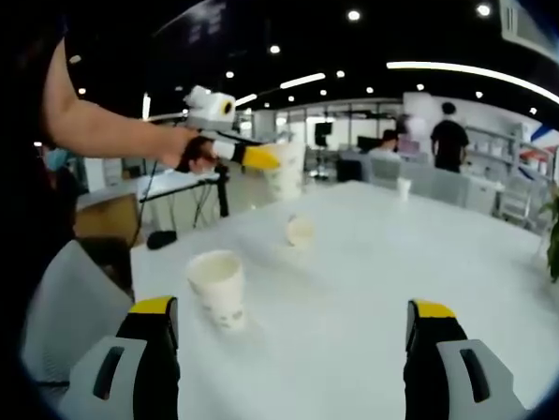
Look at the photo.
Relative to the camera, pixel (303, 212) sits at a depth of 68.9 cm.
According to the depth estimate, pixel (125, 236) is 147.9 cm from the camera.
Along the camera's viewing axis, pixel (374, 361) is 17.5 cm out.
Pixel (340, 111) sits 525.6 cm from the camera.
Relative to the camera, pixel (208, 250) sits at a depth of 46.3 cm.
